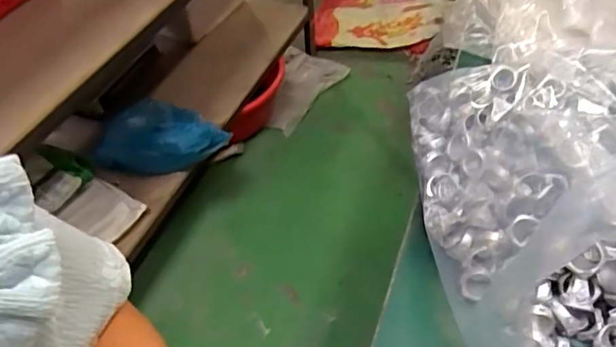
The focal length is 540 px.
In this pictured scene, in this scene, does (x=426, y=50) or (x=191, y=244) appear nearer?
(x=191, y=244)

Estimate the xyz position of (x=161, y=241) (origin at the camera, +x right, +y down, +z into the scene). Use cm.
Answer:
(-36.2, 16.7, 133.2)

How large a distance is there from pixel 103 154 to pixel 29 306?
3.314ft

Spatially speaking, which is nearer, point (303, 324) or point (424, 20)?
point (303, 324)

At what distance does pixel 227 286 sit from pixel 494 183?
914mm

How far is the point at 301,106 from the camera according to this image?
5.127ft

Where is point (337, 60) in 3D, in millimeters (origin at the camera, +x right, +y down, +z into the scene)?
(94, -365, 1733)

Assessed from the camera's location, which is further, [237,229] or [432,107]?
[237,229]

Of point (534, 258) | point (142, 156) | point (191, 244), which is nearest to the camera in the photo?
point (534, 258)

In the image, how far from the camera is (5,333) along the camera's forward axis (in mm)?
226

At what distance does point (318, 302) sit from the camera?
1.221 metres

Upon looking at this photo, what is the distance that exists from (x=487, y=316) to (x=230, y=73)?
1.199m

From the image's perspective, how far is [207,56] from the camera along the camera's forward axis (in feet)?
5.074

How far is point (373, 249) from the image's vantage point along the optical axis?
1.268 m

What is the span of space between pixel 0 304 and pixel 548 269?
35.6 cm

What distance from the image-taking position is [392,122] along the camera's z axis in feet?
4.682

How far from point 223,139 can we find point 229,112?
0.216 metres

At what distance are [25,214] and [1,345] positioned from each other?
56 millimetres

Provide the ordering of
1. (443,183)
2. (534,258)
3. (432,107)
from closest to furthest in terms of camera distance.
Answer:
(534,258)
(443,183)
(432,107)

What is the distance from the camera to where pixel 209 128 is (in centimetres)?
120.4

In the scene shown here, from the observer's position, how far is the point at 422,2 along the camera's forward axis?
1.729 m

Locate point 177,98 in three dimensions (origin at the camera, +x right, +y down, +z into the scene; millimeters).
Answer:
(-337, -194, 1387)

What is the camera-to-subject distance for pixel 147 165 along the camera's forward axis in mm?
1186
